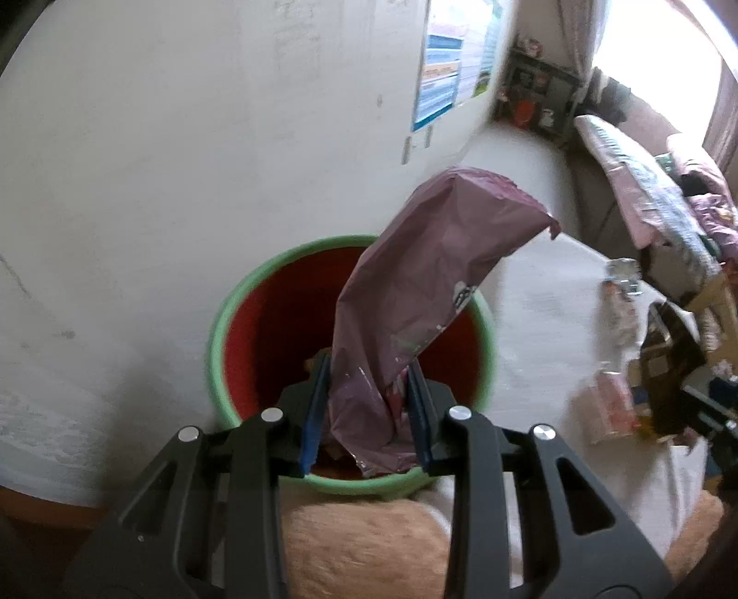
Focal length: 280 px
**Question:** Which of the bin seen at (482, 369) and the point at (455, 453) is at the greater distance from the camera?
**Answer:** bin seen at (482, 369)

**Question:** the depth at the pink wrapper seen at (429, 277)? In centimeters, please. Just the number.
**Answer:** 8.6

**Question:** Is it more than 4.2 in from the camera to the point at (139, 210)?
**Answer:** yes

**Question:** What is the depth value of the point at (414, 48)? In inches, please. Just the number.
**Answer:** 17.7

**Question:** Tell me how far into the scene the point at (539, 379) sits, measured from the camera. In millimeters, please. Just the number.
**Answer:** 237

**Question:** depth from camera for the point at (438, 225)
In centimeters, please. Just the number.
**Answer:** 8.5

